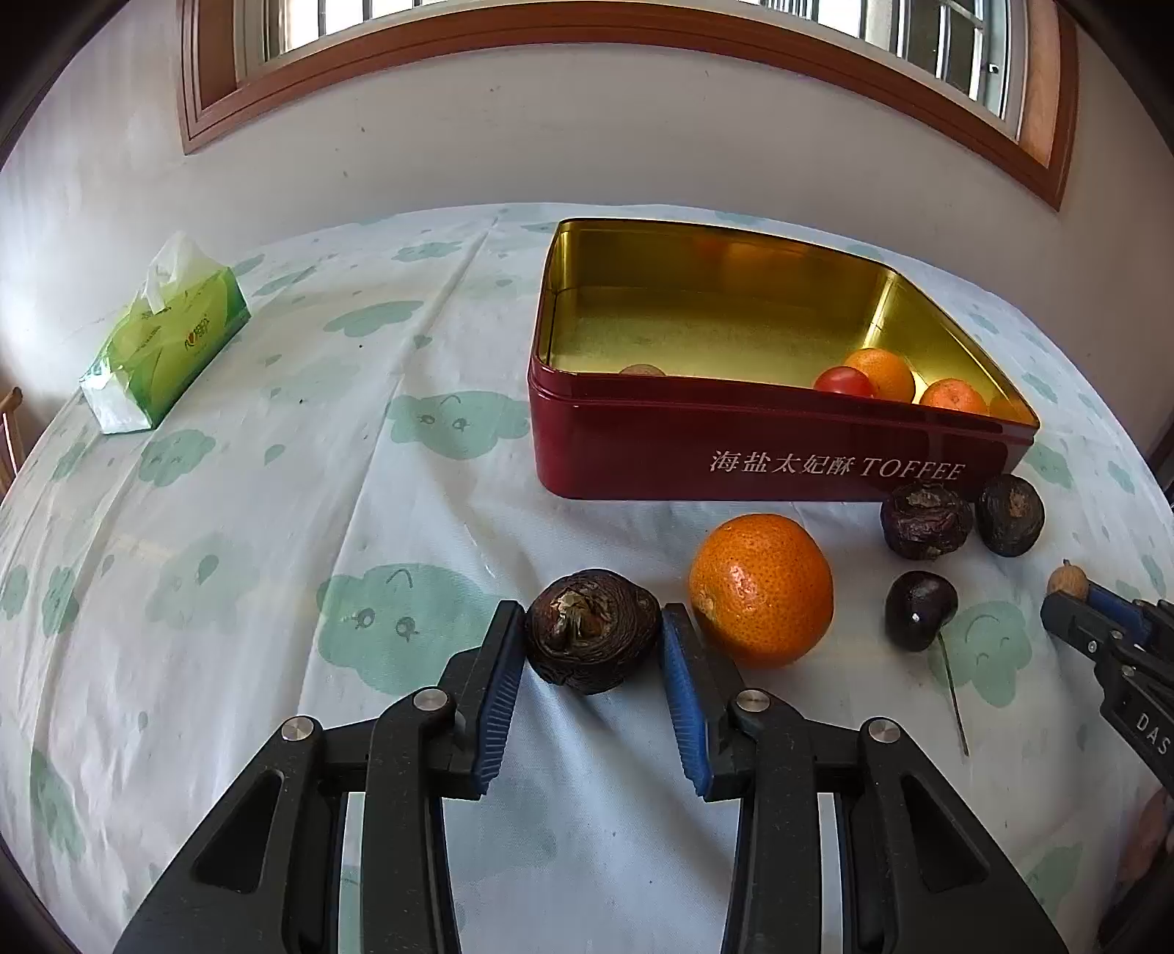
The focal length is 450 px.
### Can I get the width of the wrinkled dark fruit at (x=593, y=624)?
1.2 inches

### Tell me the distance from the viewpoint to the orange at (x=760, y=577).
3.9 inches

